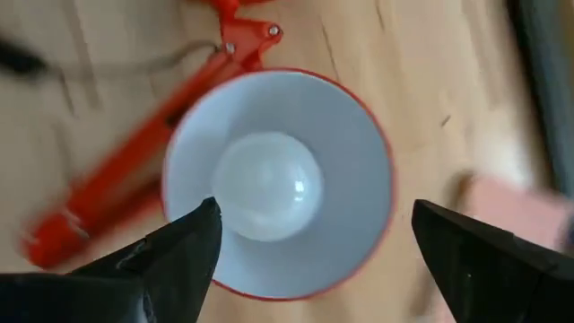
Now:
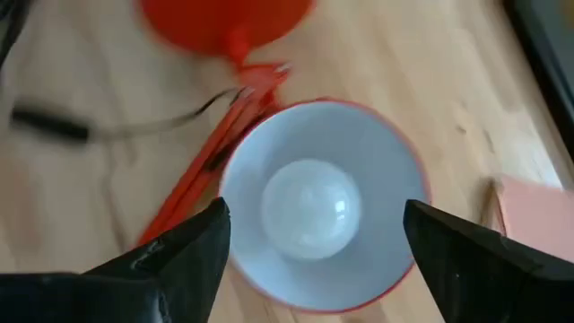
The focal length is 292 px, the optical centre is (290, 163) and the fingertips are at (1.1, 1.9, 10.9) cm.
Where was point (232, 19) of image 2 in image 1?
out of view
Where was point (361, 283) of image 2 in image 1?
[316, 269]
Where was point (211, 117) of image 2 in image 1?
[185, 68]
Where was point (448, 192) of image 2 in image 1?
[422, 184]
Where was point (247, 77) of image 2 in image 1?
[232, 32]
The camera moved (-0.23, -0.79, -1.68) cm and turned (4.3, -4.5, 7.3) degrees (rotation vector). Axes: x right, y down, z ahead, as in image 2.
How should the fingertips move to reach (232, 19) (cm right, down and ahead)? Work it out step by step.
In image 1: out of view, so can't triangulate
Estimated depth ≈ 23.3 cm
Right of the camera = (x − centre x) × depth / focal length = (232 − 290) × 23.3 / 292 = -4.6 cm
Down from the camera = (y − centre y) × depth / focal length = (19 − 163) × 23.3 / 292 = -11.5 cm
From the fingertips = (right, down, depth) − fingertips = (-4.6, -11.5, 23.3) − (1.1, 1.9, 10.9) = (-5.7, -13.4, 12.4) cm
Between the fingers? no
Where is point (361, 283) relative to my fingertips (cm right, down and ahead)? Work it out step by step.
In image 1: (316, 269)
Lens distortion: small
Without the rotation = (316, 269) rotated by (-4.3, 4.5, -7.3) degrees = (356, 290)
Shift in y = 290 − 283 = 7 px, too small to triangulate
Estimated depth ≈ 17.2 cm
Right of the camera = (x − centre x) × depth / focal length = (361 − 290) × 17.2 / 292 = 4.2 cm
Down from the camera = (y − centre y) × depth / focal length = (283 − 163) × 17.2 / 292 = 7.1 cm
From the fingertips = (right, down, depth) − fingertips = (4.2, 7.1, 17.2) − (1.1, 1.9, 10.9) = (3.1, 5.2, 6.3) cm
Between the fingers? no
